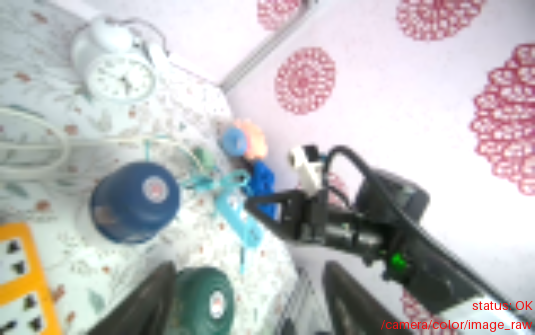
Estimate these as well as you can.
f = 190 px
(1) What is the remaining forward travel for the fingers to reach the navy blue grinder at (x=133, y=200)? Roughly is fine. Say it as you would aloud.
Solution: nine centimetres
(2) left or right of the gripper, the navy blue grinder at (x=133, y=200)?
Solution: left
